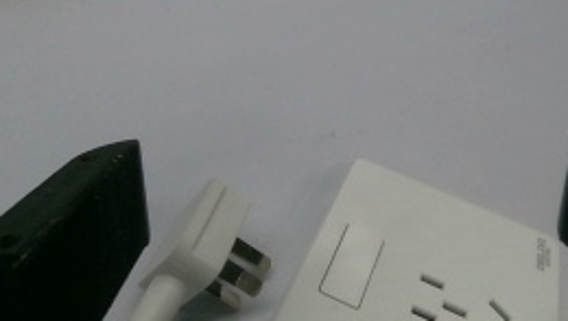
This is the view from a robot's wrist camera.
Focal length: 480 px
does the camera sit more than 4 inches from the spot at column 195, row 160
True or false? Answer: true
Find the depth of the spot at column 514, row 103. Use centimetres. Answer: It's roughly 27.2 centimetres from the lens.
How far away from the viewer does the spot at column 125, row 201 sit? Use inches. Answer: Around 3.5 inches.
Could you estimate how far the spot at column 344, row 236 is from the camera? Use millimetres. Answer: Depth: 166 millimetres.
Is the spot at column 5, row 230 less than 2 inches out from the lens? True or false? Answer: false
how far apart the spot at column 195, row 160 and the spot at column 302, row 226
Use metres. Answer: Just about 0.057 metres.
